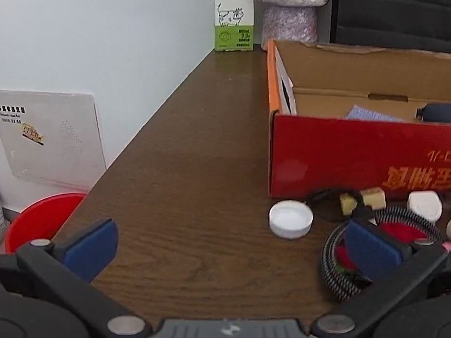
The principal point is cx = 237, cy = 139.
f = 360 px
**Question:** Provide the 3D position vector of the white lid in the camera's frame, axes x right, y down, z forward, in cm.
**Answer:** (4.0, 5.8, 23.5)

